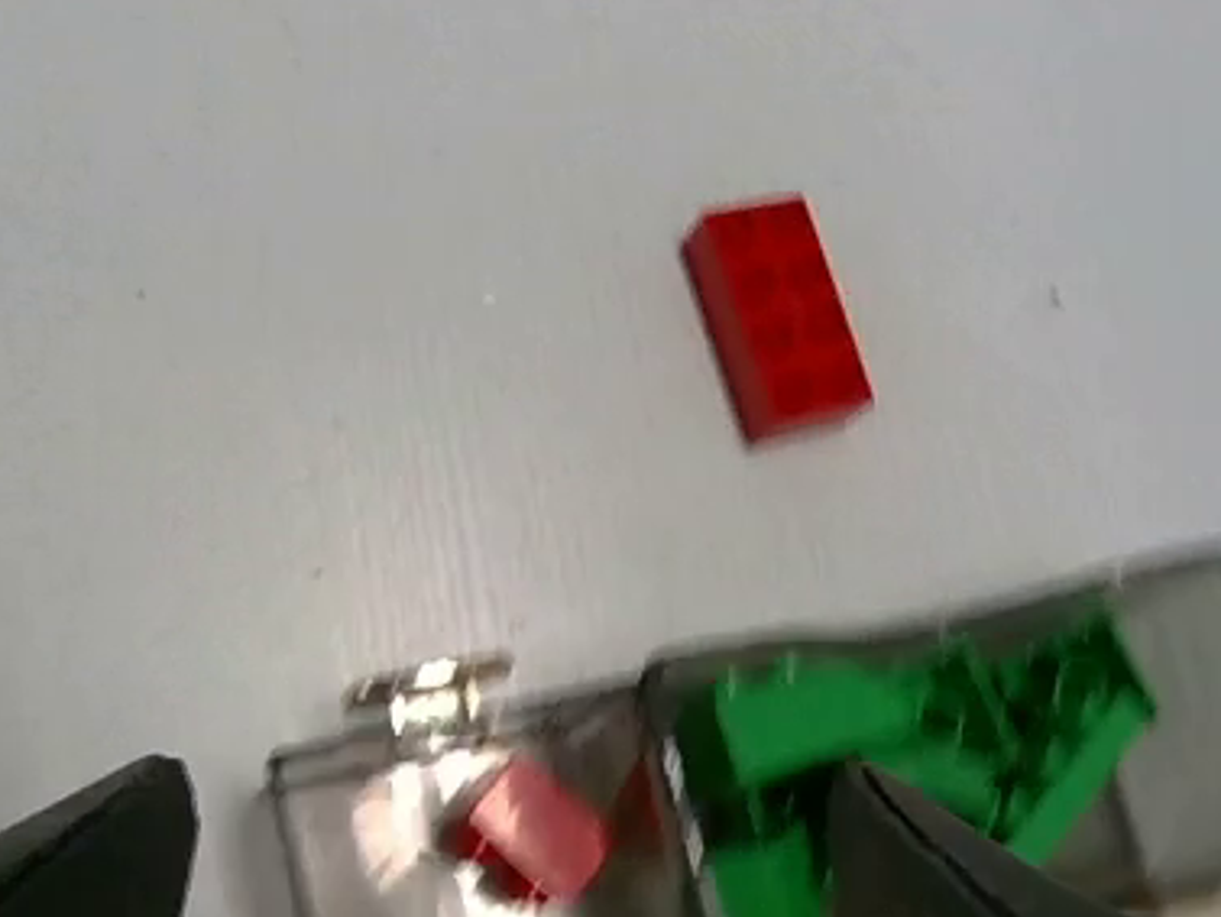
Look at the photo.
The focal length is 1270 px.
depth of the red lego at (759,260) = 14 inches.
